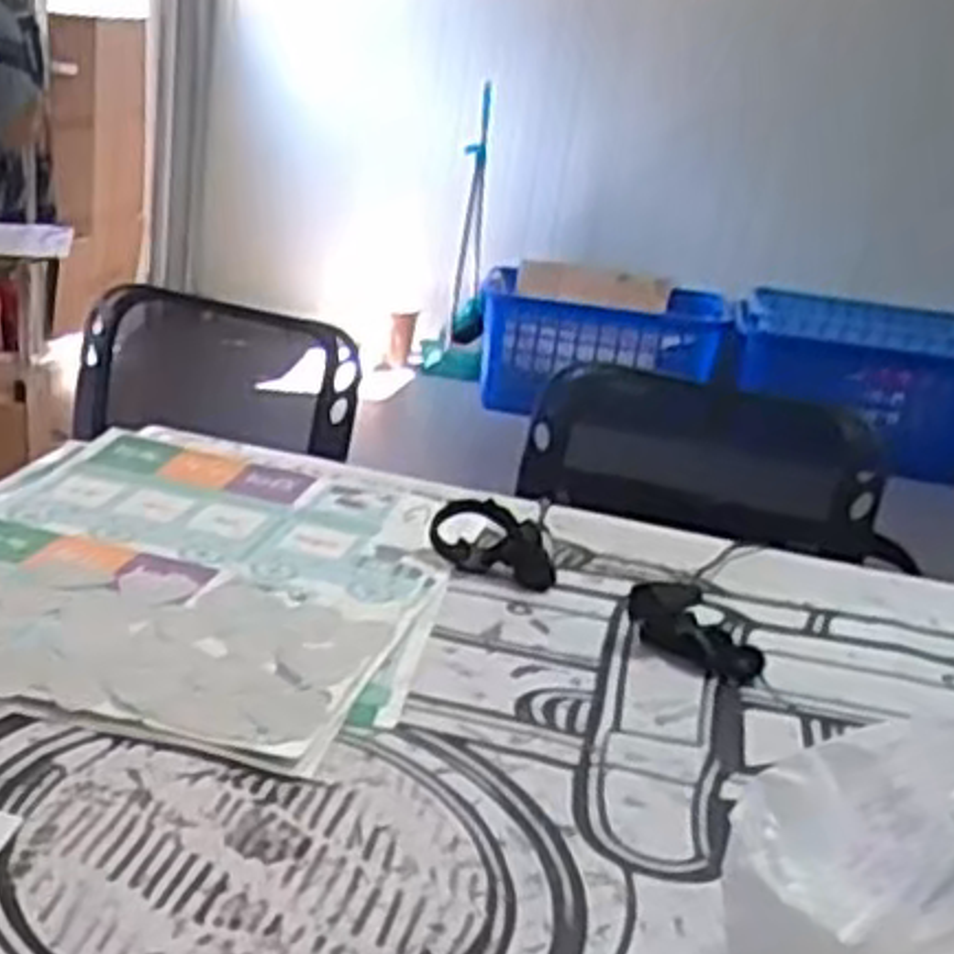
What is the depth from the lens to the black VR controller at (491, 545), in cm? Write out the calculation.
Opposite edges: (427, 532), (556, 568)
True span parallel to the image plane ≈ 11.4 cm
Span in pixels = sqrt((556 - 427)^2 + (568 - 532)^2) = 134 px
Focal length ≈ 1310 px
Depth = focal length * true span / span in pixels = 1310 * 11.4 / 134 = 111.4 cm
